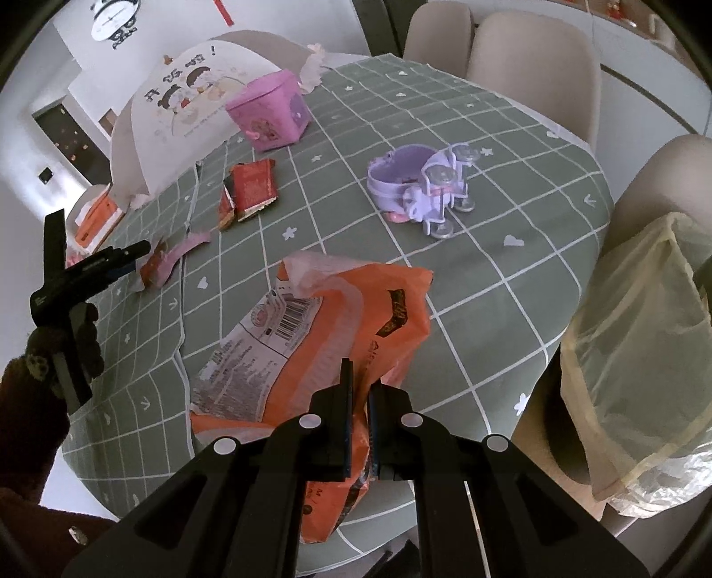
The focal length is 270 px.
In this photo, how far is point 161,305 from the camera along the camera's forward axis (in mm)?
242

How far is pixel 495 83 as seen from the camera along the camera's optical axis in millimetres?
557

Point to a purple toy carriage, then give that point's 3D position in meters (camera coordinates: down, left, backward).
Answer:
[423, 182], at (-0.070, -0.040, -0.151)

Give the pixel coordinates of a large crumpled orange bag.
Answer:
(338, 320)

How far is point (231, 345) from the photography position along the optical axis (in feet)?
0.579

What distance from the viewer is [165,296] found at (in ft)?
0.807

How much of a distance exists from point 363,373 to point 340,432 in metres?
0.032

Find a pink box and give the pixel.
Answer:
(269, 111)

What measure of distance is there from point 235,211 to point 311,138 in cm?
13.7

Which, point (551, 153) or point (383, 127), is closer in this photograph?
point (551, 153)

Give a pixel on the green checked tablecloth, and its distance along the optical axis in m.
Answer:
[490,249], 0.167 m

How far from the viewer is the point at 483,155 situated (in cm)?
20.9

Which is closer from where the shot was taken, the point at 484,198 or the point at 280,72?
the point at 484,198

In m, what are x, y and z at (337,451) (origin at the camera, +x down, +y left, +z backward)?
(0.042, 0.005, -0.068)

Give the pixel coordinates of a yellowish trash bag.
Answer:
(637,320)

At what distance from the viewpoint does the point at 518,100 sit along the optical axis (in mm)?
561

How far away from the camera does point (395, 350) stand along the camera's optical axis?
0.102 metres

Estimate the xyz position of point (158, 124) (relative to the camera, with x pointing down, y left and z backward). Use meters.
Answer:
(-0.338, 0.383, -0.342)

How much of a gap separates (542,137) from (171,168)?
0.580m

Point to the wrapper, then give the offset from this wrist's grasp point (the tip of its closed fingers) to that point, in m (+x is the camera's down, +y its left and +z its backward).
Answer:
(154, 269), offset (-0.073, 0.250, -0.141)

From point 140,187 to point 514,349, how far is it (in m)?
0.761

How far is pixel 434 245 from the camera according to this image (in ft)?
0.593
